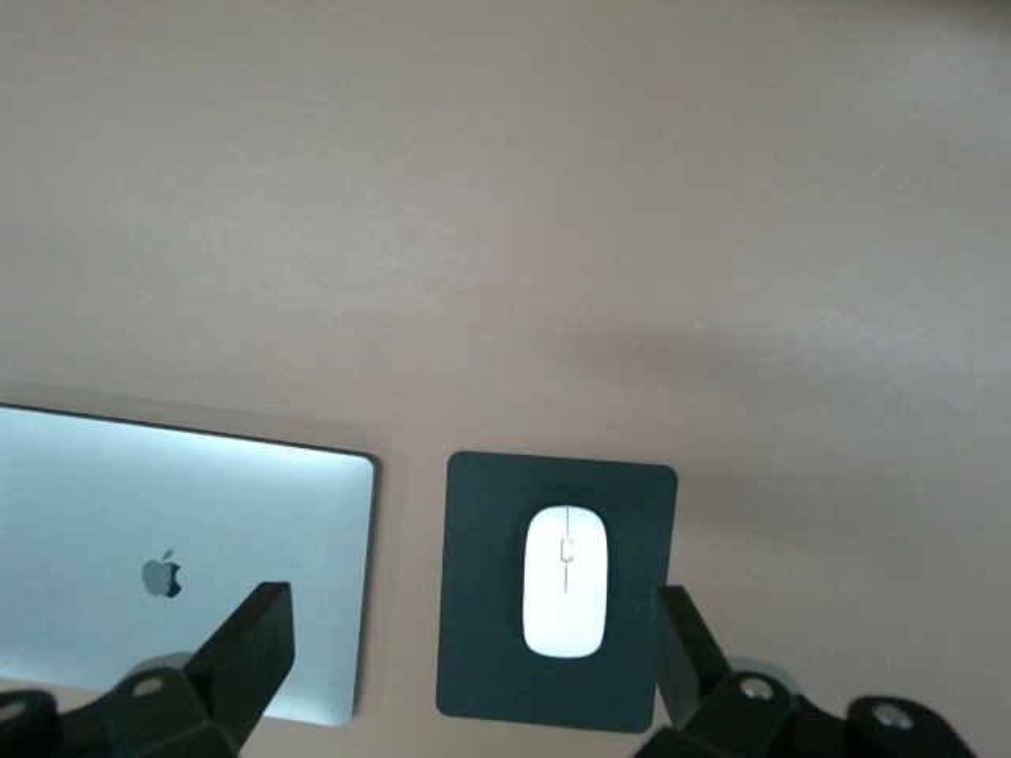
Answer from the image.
1. After turning this image a quarter turn clockwise, is the silver laptop below or above the mouse?
Above
2. To slide the silver laptop away from the centre of the photo, which side of it should I push, left or right?
Right
